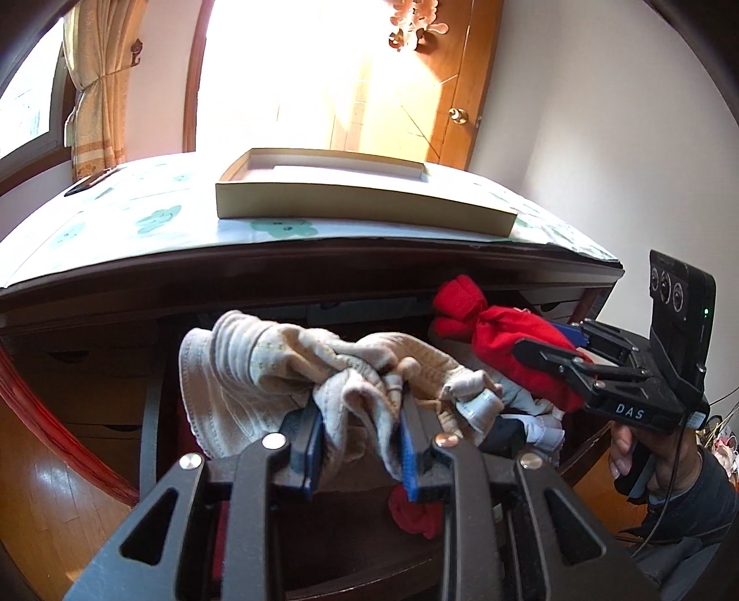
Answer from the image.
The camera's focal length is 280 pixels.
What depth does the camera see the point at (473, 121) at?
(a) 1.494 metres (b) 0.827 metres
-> (b) 0.827 metres
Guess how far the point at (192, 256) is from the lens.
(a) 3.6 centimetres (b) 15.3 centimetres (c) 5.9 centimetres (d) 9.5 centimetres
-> (b) 15.3 centimetres
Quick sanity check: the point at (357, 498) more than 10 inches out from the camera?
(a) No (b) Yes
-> (a) No
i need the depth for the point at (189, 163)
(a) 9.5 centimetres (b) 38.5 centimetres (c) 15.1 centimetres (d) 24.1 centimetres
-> (b) 38.5 centimetres
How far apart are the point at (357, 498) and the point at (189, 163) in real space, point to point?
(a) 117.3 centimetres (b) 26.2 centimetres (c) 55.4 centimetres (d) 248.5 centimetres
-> (c) 55.4 centimetres
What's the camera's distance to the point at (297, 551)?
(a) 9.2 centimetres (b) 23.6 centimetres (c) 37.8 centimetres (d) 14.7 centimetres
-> (d) 14.7 centimetres
